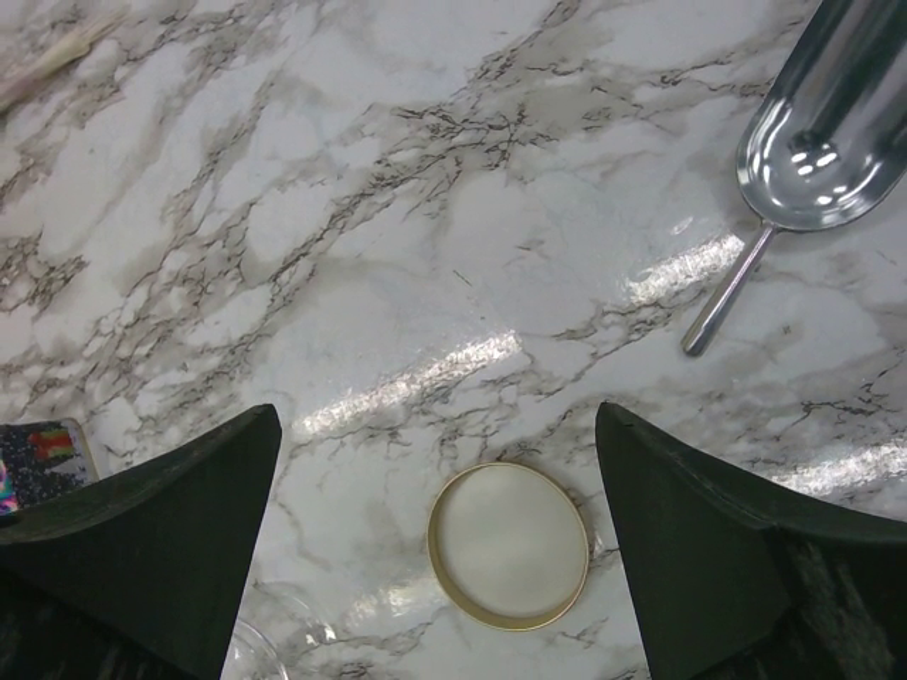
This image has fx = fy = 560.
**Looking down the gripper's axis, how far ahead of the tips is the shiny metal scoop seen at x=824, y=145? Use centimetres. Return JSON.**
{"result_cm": 12.7}

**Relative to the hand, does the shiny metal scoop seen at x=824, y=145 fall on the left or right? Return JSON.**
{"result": "right"}

